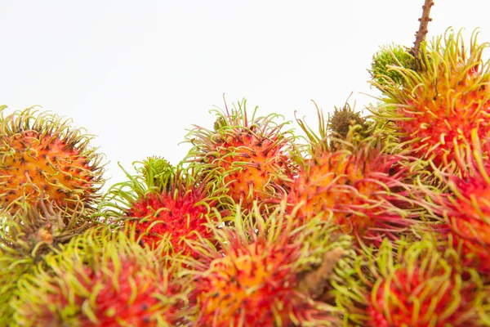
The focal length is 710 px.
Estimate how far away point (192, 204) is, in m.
0.327
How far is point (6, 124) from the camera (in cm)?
34.1
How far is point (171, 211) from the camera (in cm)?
32.0
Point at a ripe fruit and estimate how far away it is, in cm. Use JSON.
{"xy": [166, 203], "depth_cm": 32.4}
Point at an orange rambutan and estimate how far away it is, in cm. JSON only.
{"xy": [354, 185], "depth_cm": 28.2}
